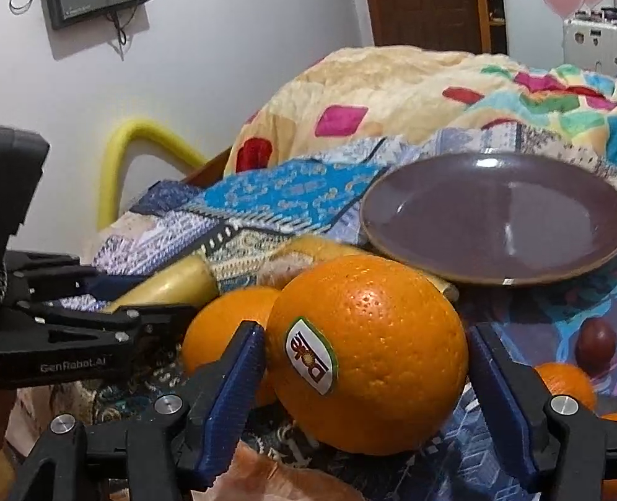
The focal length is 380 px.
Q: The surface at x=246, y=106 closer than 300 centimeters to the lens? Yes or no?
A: Yes.
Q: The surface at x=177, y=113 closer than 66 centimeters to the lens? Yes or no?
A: No.
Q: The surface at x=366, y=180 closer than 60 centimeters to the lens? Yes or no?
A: Yes.
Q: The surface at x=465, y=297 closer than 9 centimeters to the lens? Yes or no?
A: No.
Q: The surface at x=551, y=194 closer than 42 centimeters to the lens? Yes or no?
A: Yes.
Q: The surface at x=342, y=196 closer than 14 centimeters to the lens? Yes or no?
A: No.
